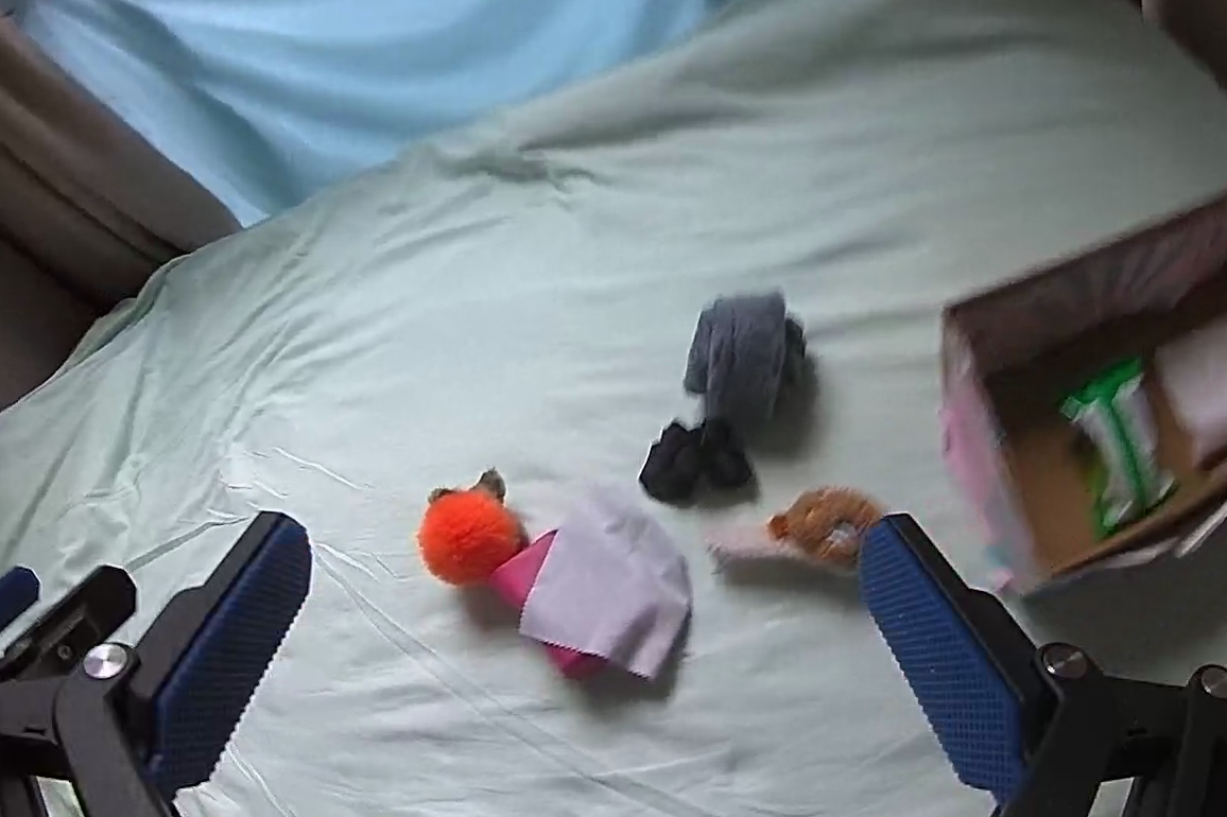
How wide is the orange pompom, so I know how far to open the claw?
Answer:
The width across the orange pompom works out to 3.1 inches.
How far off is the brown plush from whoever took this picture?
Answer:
Relative to the camera, the brown plush sits at a depth of 14.7 inches.
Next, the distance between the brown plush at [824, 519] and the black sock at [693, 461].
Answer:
The vector from the brown plush to the black sock has a length of 4.3 inches.
